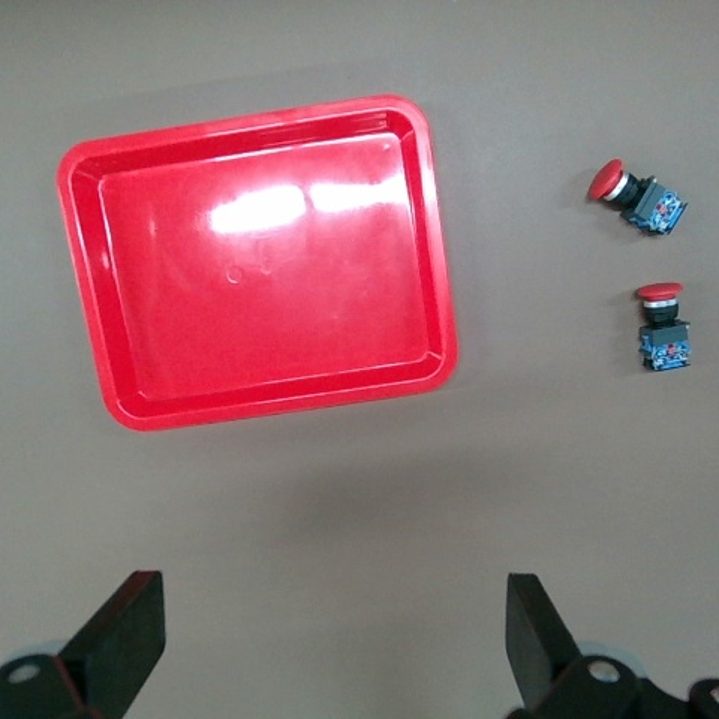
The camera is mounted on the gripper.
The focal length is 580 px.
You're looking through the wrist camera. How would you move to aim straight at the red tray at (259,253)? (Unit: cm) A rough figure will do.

10 centimeters left; 13 centimeters up

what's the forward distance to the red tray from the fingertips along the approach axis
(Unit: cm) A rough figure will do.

roughly 39 centimeters

